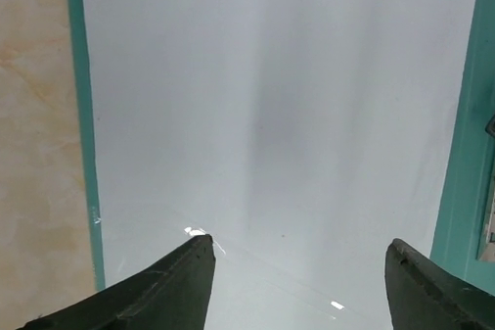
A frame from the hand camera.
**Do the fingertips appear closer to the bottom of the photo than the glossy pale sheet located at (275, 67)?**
Yes.

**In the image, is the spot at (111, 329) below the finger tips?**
Yes.

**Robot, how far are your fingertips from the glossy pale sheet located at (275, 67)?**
The fingertips are 5.0 inches from the glossy pale sheet located at (275, 67).

